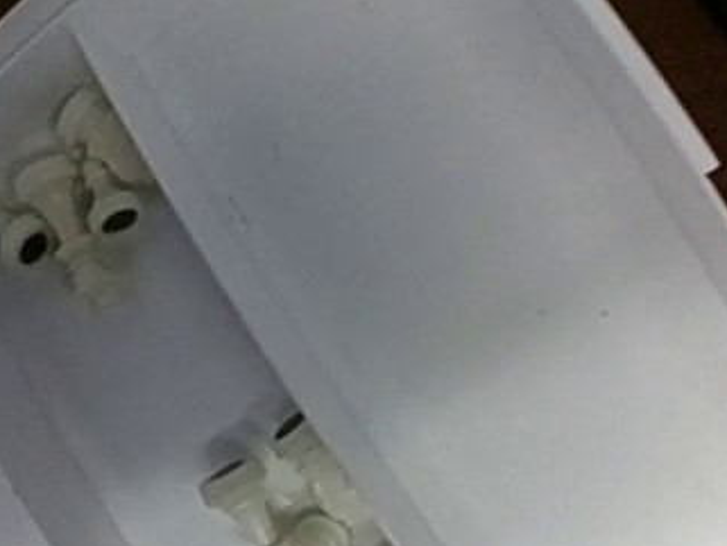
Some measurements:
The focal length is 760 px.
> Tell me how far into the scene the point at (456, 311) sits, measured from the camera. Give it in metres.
Around 0.19 m.
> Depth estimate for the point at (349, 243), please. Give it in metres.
Depth: 0.20 m.
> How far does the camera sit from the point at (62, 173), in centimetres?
Close to 20 cm.
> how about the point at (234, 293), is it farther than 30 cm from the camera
Nope.
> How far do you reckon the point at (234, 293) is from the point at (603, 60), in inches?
About 4 in.
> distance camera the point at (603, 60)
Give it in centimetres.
16 cm.
